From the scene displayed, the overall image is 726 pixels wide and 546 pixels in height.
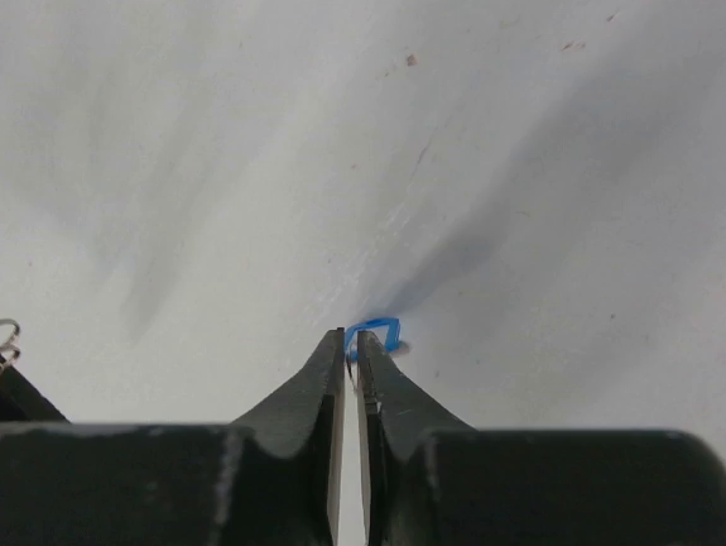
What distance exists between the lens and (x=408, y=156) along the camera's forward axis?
205 millimetres

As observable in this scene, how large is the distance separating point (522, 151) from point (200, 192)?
142 millimetres

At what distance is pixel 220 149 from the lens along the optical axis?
223 millimetres

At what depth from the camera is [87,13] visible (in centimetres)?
23.0

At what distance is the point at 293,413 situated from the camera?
8.5 cm

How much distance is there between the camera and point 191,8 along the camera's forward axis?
0.218 meters

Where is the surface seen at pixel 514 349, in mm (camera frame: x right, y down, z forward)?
(62, 32, 204)

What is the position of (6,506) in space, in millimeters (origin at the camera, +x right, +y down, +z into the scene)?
(-23, 15, 31)

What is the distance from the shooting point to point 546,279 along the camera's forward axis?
19.8 cm

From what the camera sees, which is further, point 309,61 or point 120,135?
point 120,135

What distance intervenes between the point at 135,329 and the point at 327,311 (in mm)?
103

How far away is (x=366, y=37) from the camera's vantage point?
0.202 metres

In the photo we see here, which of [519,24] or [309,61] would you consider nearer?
[519,24]

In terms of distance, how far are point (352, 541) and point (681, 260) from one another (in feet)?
0.624

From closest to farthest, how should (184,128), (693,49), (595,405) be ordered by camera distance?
(693,49)
(595,405)
(184,128)

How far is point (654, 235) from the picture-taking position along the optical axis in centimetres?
18.7

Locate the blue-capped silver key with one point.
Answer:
[374,324]

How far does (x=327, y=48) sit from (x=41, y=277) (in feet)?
0.621
